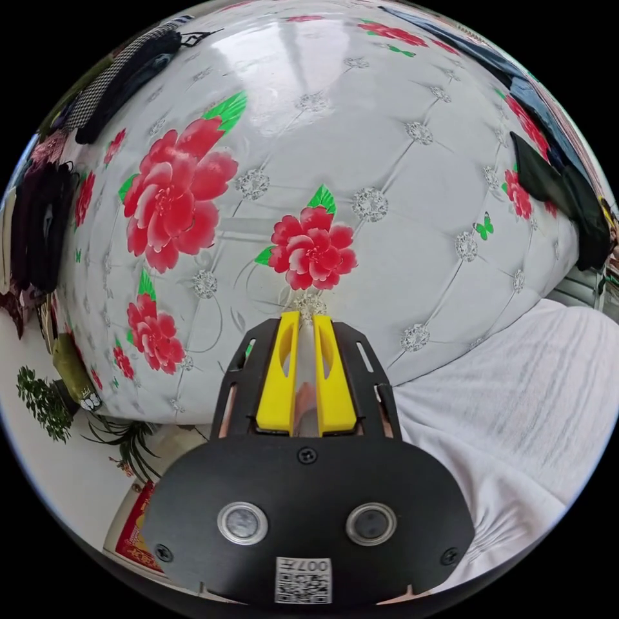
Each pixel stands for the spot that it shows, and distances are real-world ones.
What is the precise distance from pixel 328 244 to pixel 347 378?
132 millimetres

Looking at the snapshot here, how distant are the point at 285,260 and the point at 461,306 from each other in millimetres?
216

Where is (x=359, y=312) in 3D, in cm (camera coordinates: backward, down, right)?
(-18.7, -0.2, 5.1)

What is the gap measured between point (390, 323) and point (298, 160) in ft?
0.644

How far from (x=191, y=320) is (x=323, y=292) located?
0.172 metres

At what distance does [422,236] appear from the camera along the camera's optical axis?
15.8 cm

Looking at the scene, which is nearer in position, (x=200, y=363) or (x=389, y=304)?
(x=389, y=304)

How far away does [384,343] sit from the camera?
196mm

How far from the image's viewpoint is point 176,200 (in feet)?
0.517

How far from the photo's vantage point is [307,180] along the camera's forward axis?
14.9 cm

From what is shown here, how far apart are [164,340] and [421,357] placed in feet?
1.195

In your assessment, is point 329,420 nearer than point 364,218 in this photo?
Yes

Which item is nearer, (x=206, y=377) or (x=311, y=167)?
(x=311, y=167)

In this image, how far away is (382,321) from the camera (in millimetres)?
188

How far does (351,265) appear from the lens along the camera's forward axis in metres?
0.173

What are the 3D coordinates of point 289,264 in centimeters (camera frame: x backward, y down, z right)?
(-17.6, -4.9, -2.1)

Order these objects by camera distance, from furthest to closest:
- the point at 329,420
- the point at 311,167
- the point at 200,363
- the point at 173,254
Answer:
the point at 200,363
the point at 173,254
the point at 311,167
the point at 329,420

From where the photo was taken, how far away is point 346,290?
181 mm

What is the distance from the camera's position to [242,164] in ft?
0.473

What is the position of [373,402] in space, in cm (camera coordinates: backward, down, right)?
(-6.7, 3.7, 2.6)

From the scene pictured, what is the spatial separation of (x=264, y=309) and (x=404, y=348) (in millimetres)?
168

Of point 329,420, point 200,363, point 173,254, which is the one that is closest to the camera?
point 329,420

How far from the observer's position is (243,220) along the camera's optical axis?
0.540 feet
